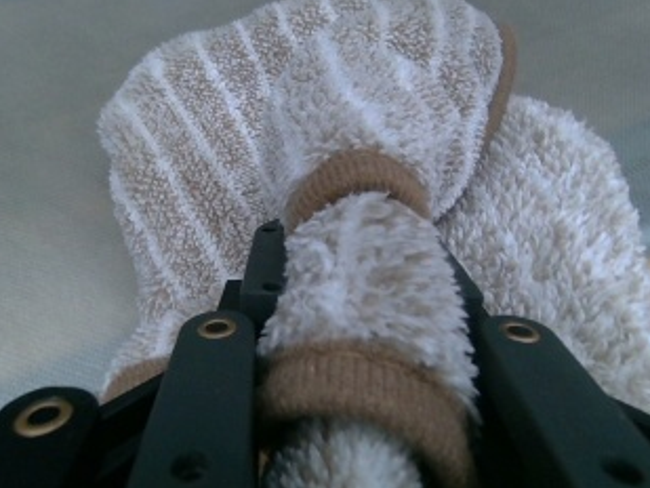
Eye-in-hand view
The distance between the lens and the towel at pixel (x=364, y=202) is 0.084 m.
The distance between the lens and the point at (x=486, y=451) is 0.067 m.
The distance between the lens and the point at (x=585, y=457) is 0.050 m.
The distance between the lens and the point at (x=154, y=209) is 0.105 m.
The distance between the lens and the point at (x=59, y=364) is 0.111 m.
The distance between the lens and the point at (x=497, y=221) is 0.107 m.
